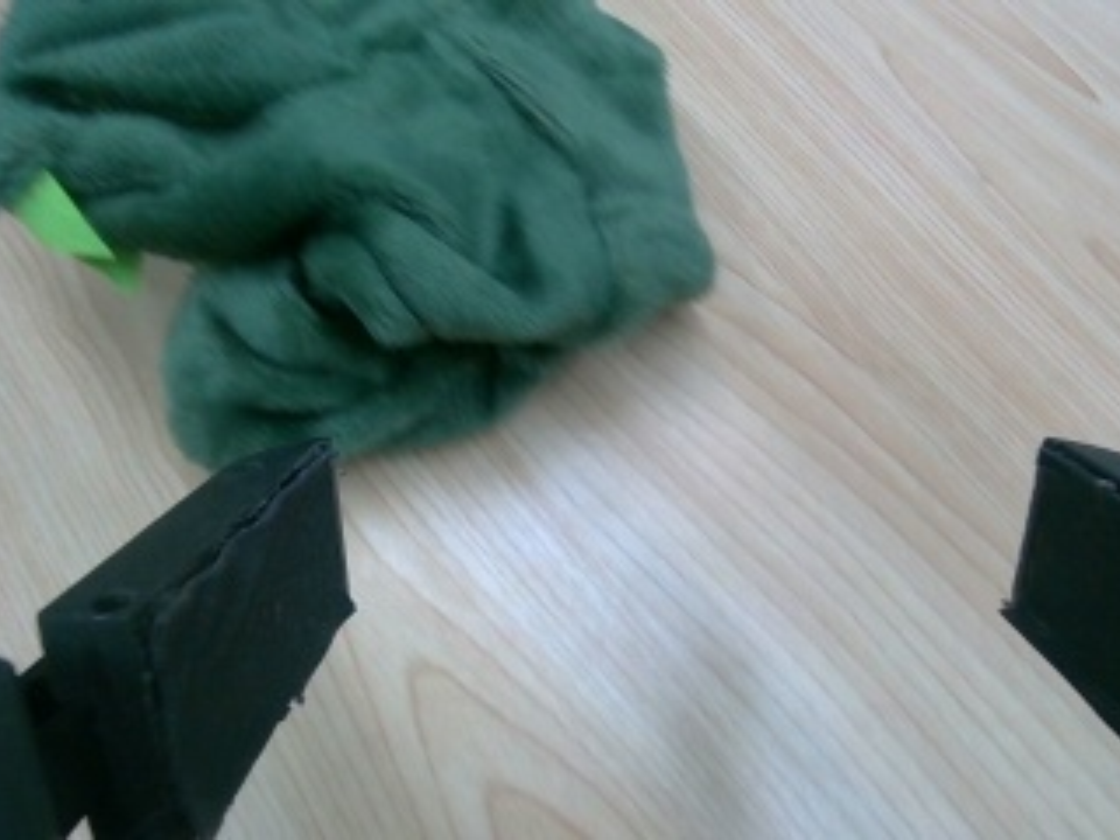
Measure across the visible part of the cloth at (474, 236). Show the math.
Real span ≈ 11.6 cm
Endpoints: (103, 236), (705, 236)
Span in the image = 705 − 103 = 602 px
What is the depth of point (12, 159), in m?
0.127
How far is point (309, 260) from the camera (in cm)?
13.4
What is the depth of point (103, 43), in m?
0.135
